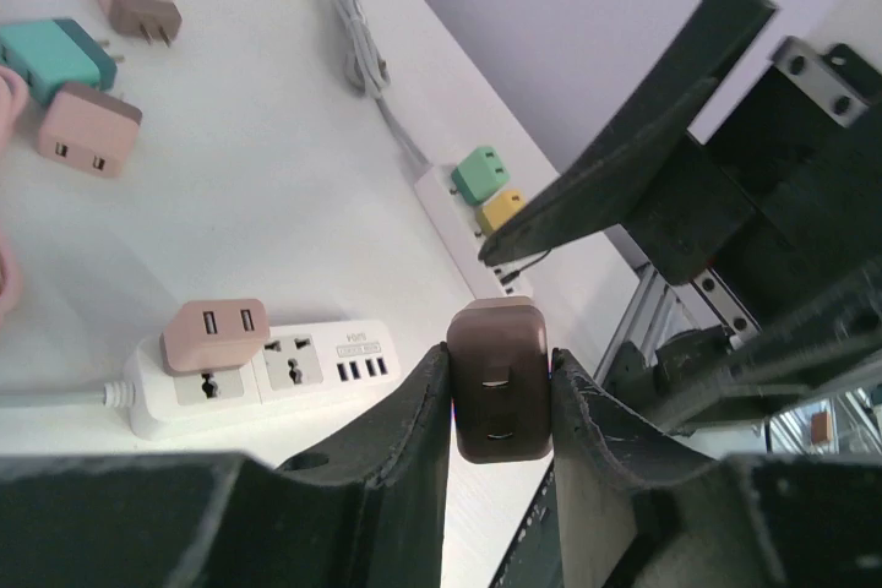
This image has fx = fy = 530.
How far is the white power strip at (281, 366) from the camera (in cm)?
31.9
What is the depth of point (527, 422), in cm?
13.9
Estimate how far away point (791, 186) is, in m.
0.176
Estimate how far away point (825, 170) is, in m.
0.166
